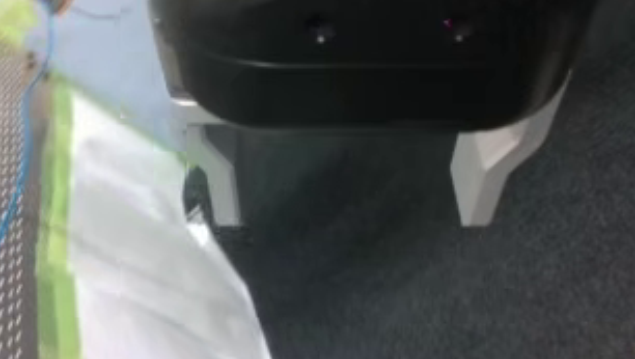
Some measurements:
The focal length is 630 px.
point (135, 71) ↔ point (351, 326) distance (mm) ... 732
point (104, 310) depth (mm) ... 751
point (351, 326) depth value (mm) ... 858
